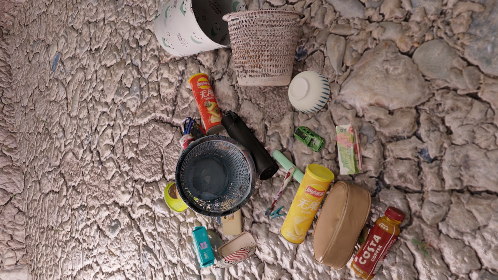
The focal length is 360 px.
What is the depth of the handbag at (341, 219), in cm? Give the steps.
Opposite edges: (355, 184), (323, 264)
Physical size parallel to the image plane ≈ 20.6 cm
Apparent size = √((355 - 323)² + (264 - 184)²) = 86 px
Depth = focal length · physical size / apparent size = 360 · 20.6 / 86 = 86.2 cm
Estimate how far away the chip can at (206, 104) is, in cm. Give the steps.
Opposite edges: (196, 73), (217, 134)
Physical size parallel to the image plane ≈ 21.8 cm
Apparent size = √((217 - 196)² + (134 - 73)²) = 65 px
Depth = focal length · physical size / apparent size = 360 · 21.8 / 65 = 120.7 cm
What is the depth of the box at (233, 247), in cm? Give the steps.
Opposite edges: (215, 266), (255, 239)
Physical size parallel to the image plane ≈ 14.7 cm
Apparent size = √((255 - 215)² + (266 - 239)²) = 48 px
Depth = focal length · physical size / apparent size = 360 · 14.7 / 48 = 110.2 cm
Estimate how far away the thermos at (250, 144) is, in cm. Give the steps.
Opposite edges: (226, 111), (272, 176)
Physical size parallel to the image plane ≈ 24.0 cm
Apparent size = √((272 - 226)² + (176 - 111)²) = 80 px
Depth = focal length · physical size / apparent size = 360 · 24.0 / 80 = 108.0 cm
